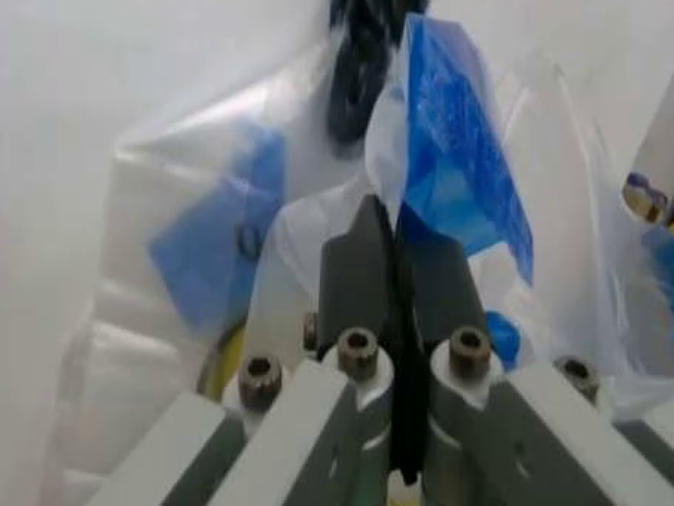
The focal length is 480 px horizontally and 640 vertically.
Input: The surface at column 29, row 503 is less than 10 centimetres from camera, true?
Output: no
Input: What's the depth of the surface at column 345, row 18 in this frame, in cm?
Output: 32 centimetres
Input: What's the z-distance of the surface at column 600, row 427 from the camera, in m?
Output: 0.06 metres
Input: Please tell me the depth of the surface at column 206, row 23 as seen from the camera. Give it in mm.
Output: 295 millimetres
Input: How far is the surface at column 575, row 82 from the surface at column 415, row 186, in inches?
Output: 19 inches
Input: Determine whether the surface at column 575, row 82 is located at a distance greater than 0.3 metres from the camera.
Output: yes
